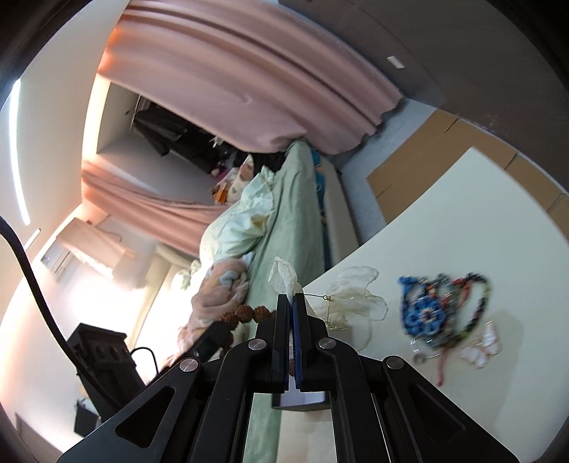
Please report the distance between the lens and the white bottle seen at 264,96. I'd need a view that shows the white bottle, and this one doesn't.
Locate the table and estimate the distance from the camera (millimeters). 462,221, 193mm
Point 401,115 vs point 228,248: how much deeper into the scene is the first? I'd say 265mm.
